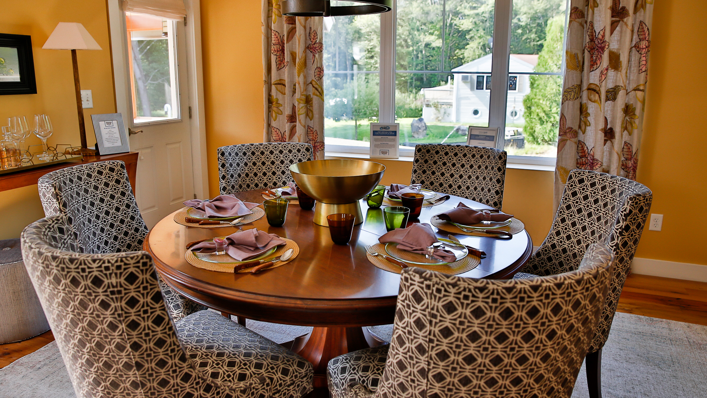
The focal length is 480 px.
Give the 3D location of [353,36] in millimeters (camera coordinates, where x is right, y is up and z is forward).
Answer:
(-1, 1273, 3748)

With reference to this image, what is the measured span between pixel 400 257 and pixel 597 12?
2.40 m

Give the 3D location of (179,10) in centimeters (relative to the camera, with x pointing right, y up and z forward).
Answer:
(-138, 149, 380)

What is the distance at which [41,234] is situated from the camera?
3.75 feet

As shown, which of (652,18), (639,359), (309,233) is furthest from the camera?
(652,18)

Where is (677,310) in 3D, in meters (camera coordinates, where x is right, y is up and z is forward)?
(1.87, -0.64, 2.76)

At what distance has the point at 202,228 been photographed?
5.77 feet

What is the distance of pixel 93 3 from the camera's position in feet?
10.5

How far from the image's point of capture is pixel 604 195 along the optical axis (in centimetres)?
176

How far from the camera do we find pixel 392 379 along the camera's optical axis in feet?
3.29

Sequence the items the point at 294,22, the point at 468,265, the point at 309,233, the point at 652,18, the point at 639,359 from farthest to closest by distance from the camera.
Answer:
the point at 294,22, the point at 652,18, the point at 639,359, the point at 309,233, the point at 468,265

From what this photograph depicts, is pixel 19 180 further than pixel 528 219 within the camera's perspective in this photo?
No

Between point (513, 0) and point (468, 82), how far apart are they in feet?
2.01

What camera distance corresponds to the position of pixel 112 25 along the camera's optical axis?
332 centimetres

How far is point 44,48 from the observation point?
2.75 meters

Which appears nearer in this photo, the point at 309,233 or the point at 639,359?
the point at 309,233

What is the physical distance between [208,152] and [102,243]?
251cm

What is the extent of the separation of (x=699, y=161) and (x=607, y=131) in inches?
23.7

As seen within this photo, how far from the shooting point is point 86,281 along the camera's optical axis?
3.16ft

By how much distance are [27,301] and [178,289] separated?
4.85 feet

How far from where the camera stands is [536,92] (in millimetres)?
3383

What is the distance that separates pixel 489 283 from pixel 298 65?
9.93 ft

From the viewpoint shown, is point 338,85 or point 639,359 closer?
point 639,359
